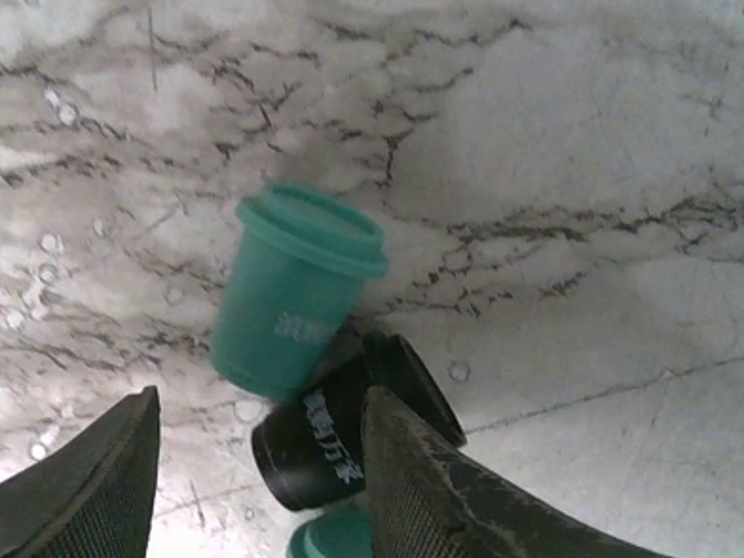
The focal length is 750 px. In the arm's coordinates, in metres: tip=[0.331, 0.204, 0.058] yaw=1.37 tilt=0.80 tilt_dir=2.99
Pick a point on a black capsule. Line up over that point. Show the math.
Black capsule: at (325, 443)
Spot straight below the gripper: (252, 393)
Gap right in the image ≈ 0.017 m
Gap up in the image ≈ -0.011 m
Image right, in the arm's axes = (cos(yaw), sin(yaw)) = (cos(1.37), sin(1.37)) = (0.199, 0.980)
Image up, in the arm's axes = (-sin(yaw), cos(yaw)) = (-0.980, 0.199)
Move = gap right * image right + gap up * image up = 0.017 * (0.199, 0.980) + (-0.011) * (-0.980, 0.199) = (0.014, 0.014) m
New position = tip + move = (0.331, 0.204) + (0.014, 0.014) = (0.345, 0.218) m
Distance to move = sqrt(0.014^2 + 0.014^2) = 0.01980 m
Already lined up (within 0.02 m)? 0.01980 < 0.02, so yes
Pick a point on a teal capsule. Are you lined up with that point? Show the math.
Teal capsule: at (297, 316)
Spot straight below the gripper: (252, 393)
Gap right in the image ≈ 0.011 m
Gap up in the image ≈ 0.018 m
Image right, in the arm's axes = (cos(yaw), sin(yaw)) = (cos(1.37), sin(1.37)) = (0.199, 0.980)
Image up, in the arm's axes = (-sin(yaw), cos(yaw)) = (-0.980, 0.199)
Move = gap right * image right + gap up * image up = 0.011 * (0.199, 0.980) + 0.018 * (-0.980, 0.199) = (-0.015, 0.014) m
New position = tip + move = (0.331, 0.204) + (-0.015, 0.014) = (0.316, 0.218) m
Distance to move = sqrt((-0.015)^2 + 0.014^2) = 0.021 m
Lined up (within 0.02 m)? 0.021 >= 0.02, so no
